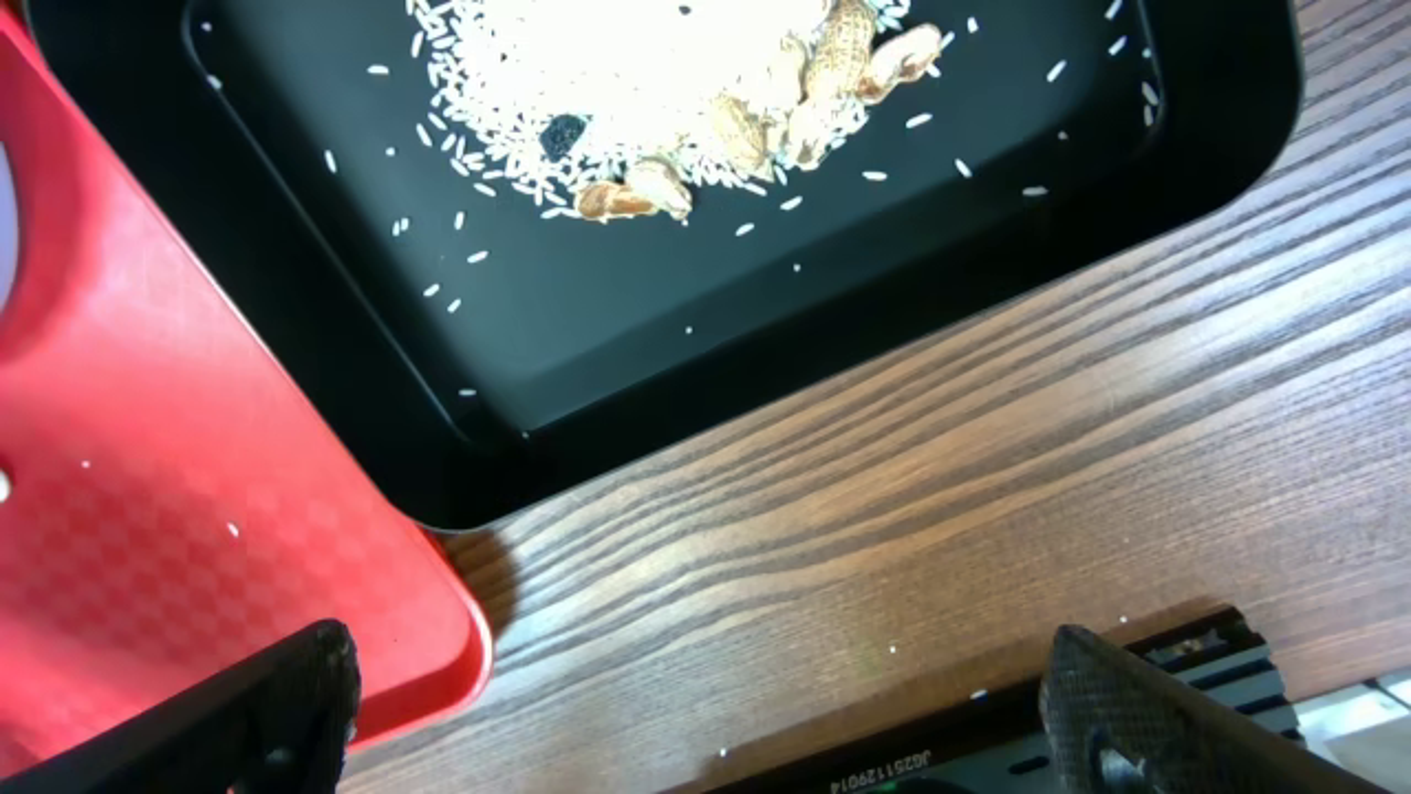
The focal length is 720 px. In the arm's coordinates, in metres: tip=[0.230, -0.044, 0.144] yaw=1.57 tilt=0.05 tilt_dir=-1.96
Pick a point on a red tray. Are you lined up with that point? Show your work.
Red tray: at (203, 530)
Going straight down, the gripper lands at: (724, 317)
Gap right in the image ≈ -0.210 m
Gap up in the image ≈ -0.096 m
Image right, in the arm's axes = (cos(yaw), sin(yaw)) = (cos(1.57), sin(1.57)) = (0.001, 1.000)
Image up, in the arm's axes = (-sin(yaw), cos(yaw)) = (-1.000, 0.001)
Move = gap right × image right + gap up × image up = -0.210 × (0.001, 1.000) + (-0.096) × (-1.000, 0.001) = (0.096, -0.210) m
Goal = tip + move = (0.230, -0.044) + (0.096, -0.210) = (0.326, -0.254) m
Distance to move = √(0.096² + (-0.210)²) = 0.231 m
Lined up (within 0.02 m)? 0.231 ≥ 0.02, so no
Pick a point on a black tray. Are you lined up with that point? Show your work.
Black tray: at (918, 245)
Going straight down, the gripper lands at: (724, 317)
Gap right in the image ≈ 0.059 m
Gap up in the image ≈ 0.024 m
Image right, in the arm's axes = (cos(yaw), sin(yaw)) = (cos(1.57), sin(1.57)) = (0.001, 1.000)
Image up, in the arm's axes = (-sin(yaw), cos(yaw)) = (-1.000, 0.001)
Move = gap right × image right + gap up × image up = 0.059 × (0.001, 1.000) + 0.024 × (-1.000, 0.001) = (-0.024, 0.059) m
Goal = tip + move = (0.230, -0.044) + (-0.024, 0.059) = (0.206, 0.015) m
Distance to move = √((-0.024)² + 0.059²) = 0.064 m
Lined up (within 0.02 m)? 0.064 ≥ 0.02, so no
